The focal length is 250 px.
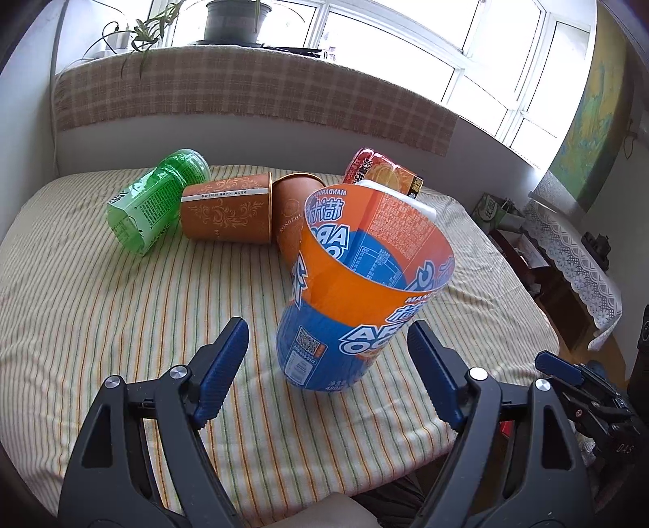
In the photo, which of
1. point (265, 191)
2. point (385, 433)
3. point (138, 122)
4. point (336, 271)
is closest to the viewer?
point (336, 271)

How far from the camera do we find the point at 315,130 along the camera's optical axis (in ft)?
1.464

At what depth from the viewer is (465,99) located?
120.7 centimetres

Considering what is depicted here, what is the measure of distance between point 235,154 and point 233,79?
148 mm

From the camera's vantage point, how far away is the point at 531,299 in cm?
32.6

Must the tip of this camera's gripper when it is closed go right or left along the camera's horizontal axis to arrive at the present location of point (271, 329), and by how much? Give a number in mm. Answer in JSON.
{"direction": "left", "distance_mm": 41}

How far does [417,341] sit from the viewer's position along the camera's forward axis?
0.099 m

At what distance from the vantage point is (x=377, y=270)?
0.135 m

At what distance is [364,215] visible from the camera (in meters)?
0.127

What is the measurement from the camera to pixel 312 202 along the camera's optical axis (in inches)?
4.05

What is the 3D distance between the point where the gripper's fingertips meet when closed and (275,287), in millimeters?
96

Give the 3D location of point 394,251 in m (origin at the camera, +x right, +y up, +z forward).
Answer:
(0.036, 0.004, 0.128)

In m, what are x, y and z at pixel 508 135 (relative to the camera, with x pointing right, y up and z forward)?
(1.456, 0.976, 1.411)

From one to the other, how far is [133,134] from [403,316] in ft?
1.699

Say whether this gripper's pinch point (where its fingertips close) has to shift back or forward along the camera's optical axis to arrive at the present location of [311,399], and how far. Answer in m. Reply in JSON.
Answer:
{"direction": "forward", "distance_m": 0.022}

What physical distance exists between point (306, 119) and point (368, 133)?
0.454 feet

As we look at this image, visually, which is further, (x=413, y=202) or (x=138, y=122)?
(x=138, y=122)

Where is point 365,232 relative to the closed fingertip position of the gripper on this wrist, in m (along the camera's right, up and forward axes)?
(0.022, 0.048, 0.000)

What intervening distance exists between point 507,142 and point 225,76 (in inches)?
81.61

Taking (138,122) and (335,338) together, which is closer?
(335,338)

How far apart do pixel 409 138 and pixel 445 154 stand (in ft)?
0.411

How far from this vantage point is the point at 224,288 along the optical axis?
0.653 feet

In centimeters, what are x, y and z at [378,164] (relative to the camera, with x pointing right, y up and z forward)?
(6.8, 11.9, 30.0)

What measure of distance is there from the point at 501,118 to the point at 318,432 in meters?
2.200

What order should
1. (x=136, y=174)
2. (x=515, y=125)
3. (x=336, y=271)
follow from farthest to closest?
(x=515, y=125)
(x=136, y=174)
(x=336, y=271)

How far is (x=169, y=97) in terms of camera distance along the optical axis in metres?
0.307

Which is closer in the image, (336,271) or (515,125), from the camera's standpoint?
(336,271)
